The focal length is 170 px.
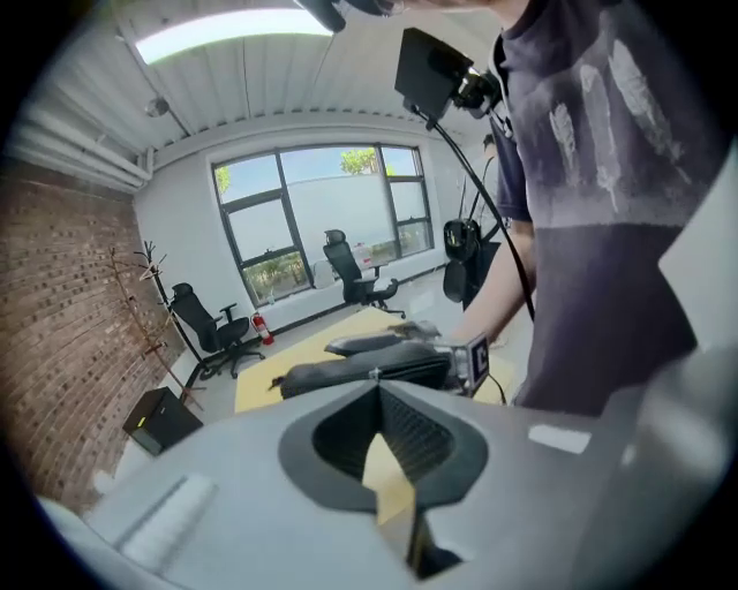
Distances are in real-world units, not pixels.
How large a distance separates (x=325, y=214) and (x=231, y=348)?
2.305 metres

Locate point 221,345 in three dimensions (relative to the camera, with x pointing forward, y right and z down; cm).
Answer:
(147.4, -162.0, 53.2)

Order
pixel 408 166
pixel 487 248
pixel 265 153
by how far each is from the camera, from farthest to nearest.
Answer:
pixel 408 166 > pixel 265 153 > pixel 487 248

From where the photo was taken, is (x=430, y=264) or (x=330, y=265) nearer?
(x=330, y=265)

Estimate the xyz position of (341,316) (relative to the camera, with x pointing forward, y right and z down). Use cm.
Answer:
(243.4, -44.9, 29.7)

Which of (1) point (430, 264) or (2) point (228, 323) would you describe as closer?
(2) point (228, 323)

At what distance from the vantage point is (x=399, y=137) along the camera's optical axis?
2.315m

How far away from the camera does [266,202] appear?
79.20 inches

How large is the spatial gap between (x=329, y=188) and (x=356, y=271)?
4.899ft

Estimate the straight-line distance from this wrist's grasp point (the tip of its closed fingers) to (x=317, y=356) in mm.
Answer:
484

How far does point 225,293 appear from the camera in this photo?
183.9 centimetres

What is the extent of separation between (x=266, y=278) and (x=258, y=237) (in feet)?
1.912

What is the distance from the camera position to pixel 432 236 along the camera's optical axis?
11.109ft

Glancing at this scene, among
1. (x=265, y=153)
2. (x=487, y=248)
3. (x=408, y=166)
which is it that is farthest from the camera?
(x=408, y=166)

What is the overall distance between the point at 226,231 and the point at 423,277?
128.00 inches

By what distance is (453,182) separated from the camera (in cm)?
291.6

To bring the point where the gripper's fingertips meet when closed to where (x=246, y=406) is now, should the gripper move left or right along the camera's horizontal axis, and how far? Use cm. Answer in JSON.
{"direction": "left", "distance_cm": 36.1}

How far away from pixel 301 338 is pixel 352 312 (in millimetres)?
780

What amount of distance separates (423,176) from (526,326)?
10.265 ft

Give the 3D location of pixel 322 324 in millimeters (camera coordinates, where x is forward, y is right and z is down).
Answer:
(2321, -705, 399)

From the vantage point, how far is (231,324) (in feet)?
5.722

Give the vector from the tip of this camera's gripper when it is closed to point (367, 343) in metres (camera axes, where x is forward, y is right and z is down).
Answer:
(0.065, -0.014, -0.003)

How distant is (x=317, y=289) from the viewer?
2487mm

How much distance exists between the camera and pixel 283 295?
2437 millimetres

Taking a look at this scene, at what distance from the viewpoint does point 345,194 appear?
8.163 feet

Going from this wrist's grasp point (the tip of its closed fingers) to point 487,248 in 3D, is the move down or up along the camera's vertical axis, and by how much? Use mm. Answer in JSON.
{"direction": "up", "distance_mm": 327}

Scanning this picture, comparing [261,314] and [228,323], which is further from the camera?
[261,314]
